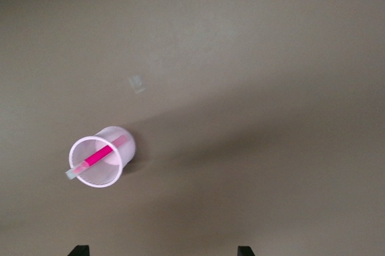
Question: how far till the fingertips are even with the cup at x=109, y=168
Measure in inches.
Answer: 13

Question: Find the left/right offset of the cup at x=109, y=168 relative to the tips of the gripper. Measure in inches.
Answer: 5 left

